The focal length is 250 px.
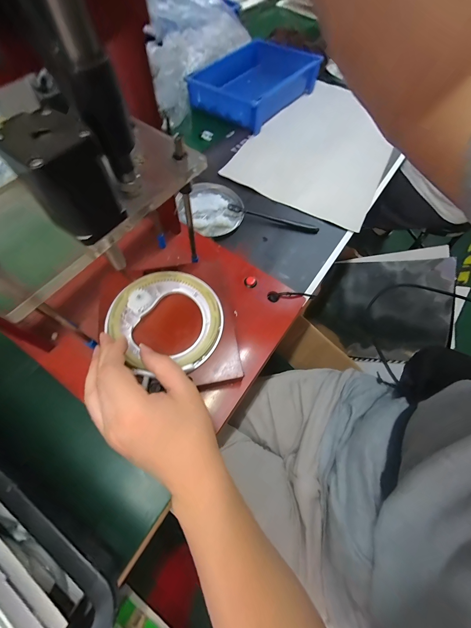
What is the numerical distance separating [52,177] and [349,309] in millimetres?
1085

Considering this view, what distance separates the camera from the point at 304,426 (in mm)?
439

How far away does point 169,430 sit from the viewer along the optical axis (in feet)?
0.70

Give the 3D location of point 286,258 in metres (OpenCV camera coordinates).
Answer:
(0.092, -0.100, 0.457)

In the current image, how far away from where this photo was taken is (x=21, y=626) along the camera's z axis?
0.16 m

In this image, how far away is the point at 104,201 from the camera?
16.9 centimetres

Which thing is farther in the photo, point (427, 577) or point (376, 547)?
point (376, 547)

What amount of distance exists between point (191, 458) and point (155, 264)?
0.28 m

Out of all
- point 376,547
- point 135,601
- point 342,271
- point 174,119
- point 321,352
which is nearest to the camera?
point 376,547

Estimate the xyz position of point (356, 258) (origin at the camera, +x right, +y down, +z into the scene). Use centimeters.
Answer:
(48.4, -22.3, 101.4)

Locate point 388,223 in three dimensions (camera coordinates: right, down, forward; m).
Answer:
(0.561, -0.333, 0.926)

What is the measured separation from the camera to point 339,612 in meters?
0.34

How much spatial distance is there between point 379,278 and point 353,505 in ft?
2.84

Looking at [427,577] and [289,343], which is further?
[289,343]

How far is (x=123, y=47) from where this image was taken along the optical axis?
0.20 m

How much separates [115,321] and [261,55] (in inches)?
30.93

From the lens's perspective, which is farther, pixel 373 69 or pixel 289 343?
pixel 289 343

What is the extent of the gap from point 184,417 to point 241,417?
0.923 feet

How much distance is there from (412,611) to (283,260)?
43.6 centimetres

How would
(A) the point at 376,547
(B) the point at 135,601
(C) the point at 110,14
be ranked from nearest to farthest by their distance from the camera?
(C) the point at 110,14, (A) the point at 376,547, (B) the point at 135,601

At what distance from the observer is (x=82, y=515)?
27.9cm

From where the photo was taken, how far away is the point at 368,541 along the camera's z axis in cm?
30.6

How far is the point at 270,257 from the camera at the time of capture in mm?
453
